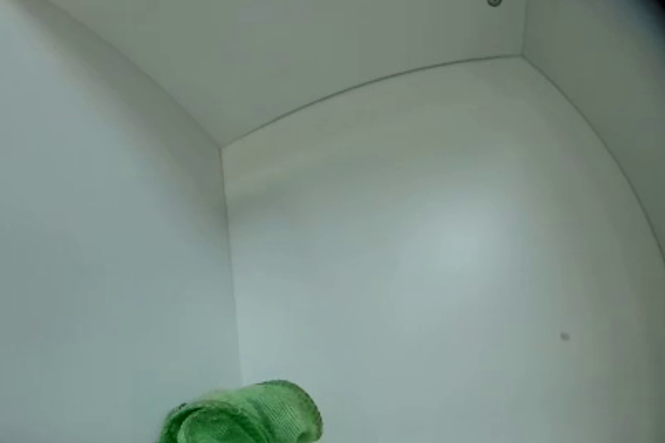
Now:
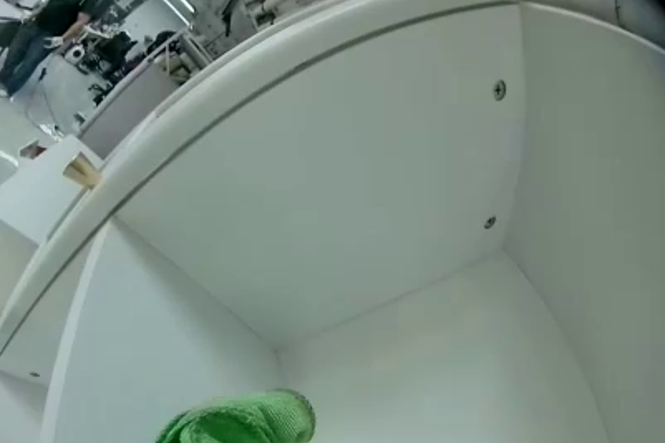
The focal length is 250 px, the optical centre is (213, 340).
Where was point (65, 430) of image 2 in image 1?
moved
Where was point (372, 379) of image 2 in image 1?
[330, 145]
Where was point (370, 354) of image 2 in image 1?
[329, 119]
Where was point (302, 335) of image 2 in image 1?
[241, 108]
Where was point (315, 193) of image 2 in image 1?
out of view
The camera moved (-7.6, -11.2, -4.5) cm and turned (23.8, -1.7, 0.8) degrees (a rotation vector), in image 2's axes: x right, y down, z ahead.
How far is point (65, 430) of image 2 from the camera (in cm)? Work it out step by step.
In image 1: it moved, so can't triangulate
Estimated depth ≈ 8.1 cm
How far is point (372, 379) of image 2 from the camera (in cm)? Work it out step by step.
In image 1: (330, 145)
Lens distortion: too large to triangulate
Estimated depth ≈ 23.3 cm
